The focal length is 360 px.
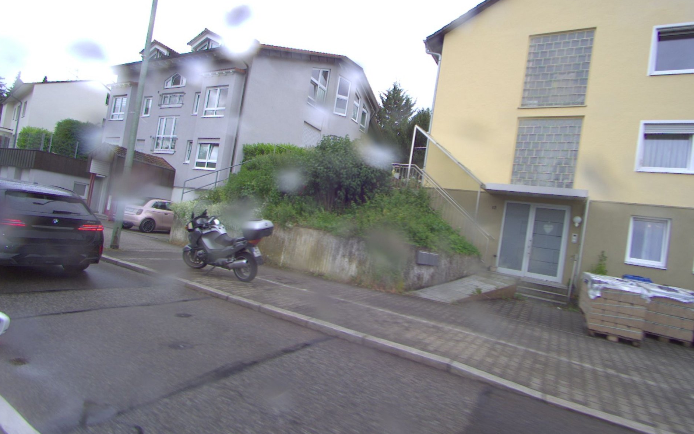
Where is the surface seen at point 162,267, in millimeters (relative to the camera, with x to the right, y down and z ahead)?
(-4074, 1072, 8048)

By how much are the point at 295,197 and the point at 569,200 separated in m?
8.73

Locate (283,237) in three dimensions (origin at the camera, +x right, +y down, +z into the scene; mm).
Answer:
(-1894, 590, 10804)

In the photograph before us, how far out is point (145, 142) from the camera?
78.1ft

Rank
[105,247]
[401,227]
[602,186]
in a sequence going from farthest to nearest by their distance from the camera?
[602,186] > [401,227] > [105,247]

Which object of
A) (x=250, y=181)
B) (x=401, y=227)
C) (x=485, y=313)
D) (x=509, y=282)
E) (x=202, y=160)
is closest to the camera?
(x=485, y=313)

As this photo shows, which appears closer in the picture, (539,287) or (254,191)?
(539,287)

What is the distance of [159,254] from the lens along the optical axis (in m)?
9.81

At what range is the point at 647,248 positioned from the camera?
10516 mm

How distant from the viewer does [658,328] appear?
23.0ft

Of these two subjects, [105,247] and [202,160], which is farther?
[202,160]

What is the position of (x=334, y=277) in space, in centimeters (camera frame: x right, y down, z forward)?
(-33, 154, 961)

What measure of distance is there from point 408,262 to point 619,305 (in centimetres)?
424

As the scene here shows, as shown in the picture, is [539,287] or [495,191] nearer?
[539,287]

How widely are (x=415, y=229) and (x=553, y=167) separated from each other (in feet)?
24.3

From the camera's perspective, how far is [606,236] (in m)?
10.8

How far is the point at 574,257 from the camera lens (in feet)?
36.6

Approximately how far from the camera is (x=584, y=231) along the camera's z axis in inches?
434

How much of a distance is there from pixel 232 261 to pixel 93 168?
1803 centimetres

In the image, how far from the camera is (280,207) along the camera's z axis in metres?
11.5

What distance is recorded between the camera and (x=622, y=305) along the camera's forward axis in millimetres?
6577

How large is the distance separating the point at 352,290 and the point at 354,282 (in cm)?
72

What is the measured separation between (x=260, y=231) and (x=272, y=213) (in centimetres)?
440
